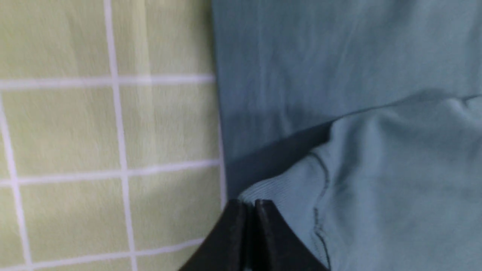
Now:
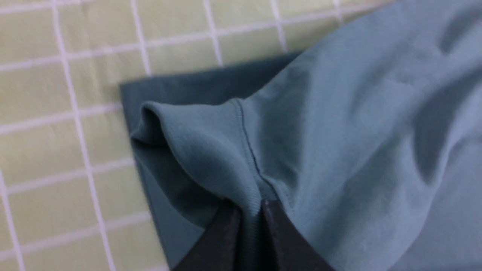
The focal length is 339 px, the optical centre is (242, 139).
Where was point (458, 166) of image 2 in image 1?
out of view
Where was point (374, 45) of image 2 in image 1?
out of view
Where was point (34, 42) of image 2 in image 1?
out of view
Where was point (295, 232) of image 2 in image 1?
on the gripper
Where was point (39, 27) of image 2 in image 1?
out of view
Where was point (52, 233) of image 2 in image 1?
out of view
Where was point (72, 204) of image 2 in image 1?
out of view
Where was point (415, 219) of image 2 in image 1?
out of view
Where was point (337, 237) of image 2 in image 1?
out of view
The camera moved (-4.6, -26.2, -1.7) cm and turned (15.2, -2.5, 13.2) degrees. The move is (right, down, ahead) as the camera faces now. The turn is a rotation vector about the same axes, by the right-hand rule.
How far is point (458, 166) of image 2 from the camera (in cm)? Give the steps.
Match in image 1: out of view, so can't triangulate
Estimated depth ~ 24.0 cm
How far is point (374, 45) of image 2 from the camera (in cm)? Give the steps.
Match in image 1: out of view, so can't triangulate
Estimated depth ~ 23.8 cm
